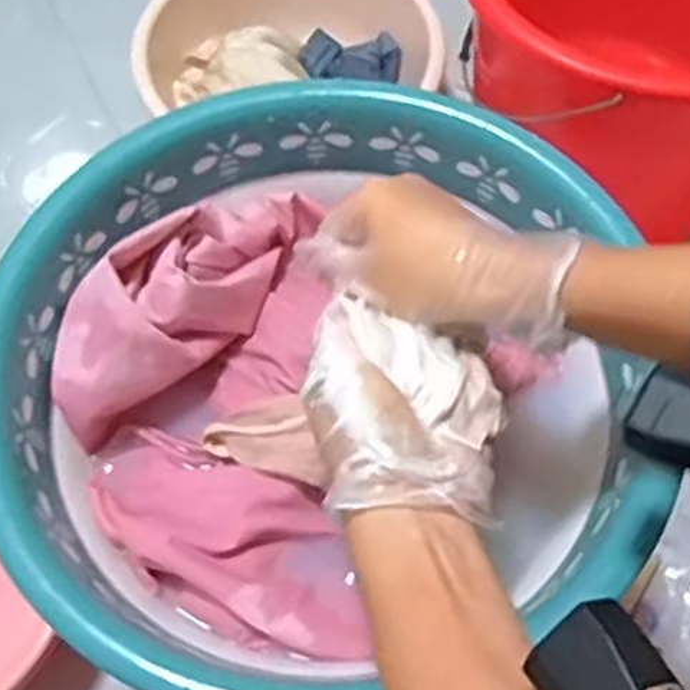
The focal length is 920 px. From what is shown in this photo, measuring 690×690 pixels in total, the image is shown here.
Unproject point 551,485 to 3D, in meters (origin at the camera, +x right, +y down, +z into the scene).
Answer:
(0.118, 0.081, 0.521)

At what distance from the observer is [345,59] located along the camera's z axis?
40.62 inches

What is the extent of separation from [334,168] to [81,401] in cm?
22.0

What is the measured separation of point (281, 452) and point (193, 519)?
61mm

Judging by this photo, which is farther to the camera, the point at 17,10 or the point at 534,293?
the point at 17,10

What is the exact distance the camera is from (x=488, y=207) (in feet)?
1.925

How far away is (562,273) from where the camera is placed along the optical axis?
386 mm

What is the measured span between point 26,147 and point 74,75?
0.415 ft

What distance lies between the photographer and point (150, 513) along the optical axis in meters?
0.519

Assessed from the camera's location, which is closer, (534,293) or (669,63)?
(534,293)

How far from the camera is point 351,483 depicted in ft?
1.172

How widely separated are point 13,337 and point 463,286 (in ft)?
0.824

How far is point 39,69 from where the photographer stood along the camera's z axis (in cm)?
115.7

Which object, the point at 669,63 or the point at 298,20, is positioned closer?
the point at 669,63

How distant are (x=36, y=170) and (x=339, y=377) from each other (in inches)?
31.08

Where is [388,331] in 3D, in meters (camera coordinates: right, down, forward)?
(0.020, -0.006, 0.412)

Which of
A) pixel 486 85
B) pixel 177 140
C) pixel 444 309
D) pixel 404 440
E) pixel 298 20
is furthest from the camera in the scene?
pixel 298 20

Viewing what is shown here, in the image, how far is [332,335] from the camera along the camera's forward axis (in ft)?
1.328

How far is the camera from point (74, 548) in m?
0.474

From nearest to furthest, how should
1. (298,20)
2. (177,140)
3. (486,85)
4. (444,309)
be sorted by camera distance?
(444,309), (177,140), (486,85), (298,20)

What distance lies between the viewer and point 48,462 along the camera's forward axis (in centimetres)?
50.6

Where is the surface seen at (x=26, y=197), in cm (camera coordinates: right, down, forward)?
(-35.6, -16.4, 103.9)
